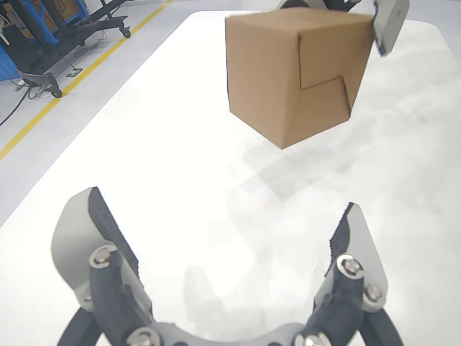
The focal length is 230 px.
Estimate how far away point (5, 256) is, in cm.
24.9
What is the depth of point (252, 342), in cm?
6.0
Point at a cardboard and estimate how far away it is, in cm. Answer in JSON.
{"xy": [295, 66], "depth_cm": 14.1}
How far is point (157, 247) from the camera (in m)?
0.237
